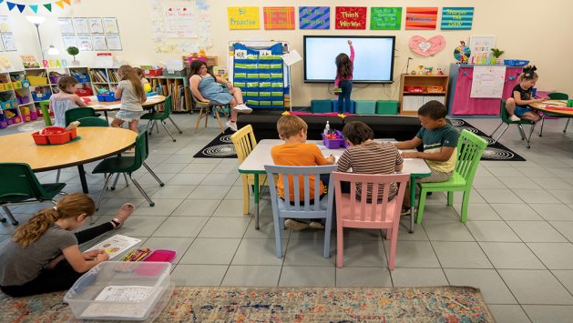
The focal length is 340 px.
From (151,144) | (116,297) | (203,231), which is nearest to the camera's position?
(116,297)

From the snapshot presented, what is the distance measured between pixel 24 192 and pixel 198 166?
207 centimetres

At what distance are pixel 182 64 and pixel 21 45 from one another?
338cm

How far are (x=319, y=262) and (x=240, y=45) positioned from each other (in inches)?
223

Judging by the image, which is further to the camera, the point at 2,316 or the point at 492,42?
the point at 492,42

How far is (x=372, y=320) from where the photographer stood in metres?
2.12

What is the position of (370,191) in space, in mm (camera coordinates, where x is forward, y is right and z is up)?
(2547, 663, -229)

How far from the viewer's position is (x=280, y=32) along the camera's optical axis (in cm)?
733

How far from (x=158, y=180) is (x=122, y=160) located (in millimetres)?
516

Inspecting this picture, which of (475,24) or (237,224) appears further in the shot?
(475,24)

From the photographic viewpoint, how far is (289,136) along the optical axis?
2671 millimetres

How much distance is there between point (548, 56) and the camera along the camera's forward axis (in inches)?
261

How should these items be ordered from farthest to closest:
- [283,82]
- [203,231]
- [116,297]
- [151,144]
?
[283,82] → [151,144] → [203,231] → [116,297]

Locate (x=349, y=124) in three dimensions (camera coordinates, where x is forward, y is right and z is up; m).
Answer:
(2.67, 0.53, 0.31)

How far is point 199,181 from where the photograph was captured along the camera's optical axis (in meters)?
4.35

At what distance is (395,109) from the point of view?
7.29m

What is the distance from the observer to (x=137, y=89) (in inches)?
202

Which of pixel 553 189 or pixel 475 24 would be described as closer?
pixel 553 189

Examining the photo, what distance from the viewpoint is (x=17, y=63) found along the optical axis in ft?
25.7

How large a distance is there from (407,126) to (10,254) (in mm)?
3475

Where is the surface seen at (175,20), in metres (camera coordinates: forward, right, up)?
(7.54, -2.34, 3.08)

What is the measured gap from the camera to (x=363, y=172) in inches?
96.1

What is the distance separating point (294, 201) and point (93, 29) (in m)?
7.50
